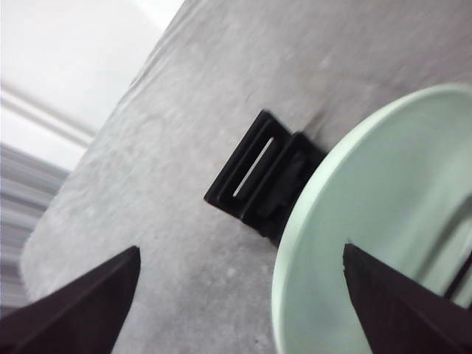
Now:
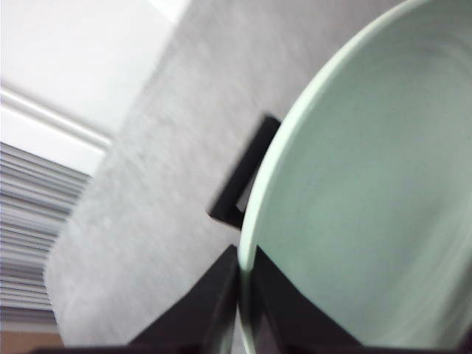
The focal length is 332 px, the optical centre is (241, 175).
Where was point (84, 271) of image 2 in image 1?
[64, 260]
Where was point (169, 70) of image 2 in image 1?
[160, 67]
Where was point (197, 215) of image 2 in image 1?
[187, 204]
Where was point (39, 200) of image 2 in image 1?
[7, 193]
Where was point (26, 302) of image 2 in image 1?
out of view
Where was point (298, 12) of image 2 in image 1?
[289, 23]
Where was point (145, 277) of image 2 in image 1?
hidden
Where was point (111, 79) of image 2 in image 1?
[91, 73]
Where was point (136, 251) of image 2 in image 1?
[122, 239]
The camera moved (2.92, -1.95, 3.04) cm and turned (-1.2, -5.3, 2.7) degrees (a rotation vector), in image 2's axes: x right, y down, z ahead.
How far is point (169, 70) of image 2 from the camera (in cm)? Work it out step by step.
Same point in image 1: (160, 67)
Lens distortion: small
Corrected for the turn = (160, 67) rotated by (1.2, 5.3, -2.7) degrees = (186, 65)
Shift in x = 186 - 169 = 17 px
Pixels from centre = 186 - 241 = -55 px
Depth = (focal length * move right - pixels from centre * move ahead) / shift = (332 * 2.92 - (-55) * 3.04) / 17 = (969.44 - (-167.2)) / 17 = 1136.64 / 17 = 66.9 cm
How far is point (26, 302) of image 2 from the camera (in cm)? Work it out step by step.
Same point in image 1: out of view, so can't triangulate
Estimated depth: about 143.6 cm
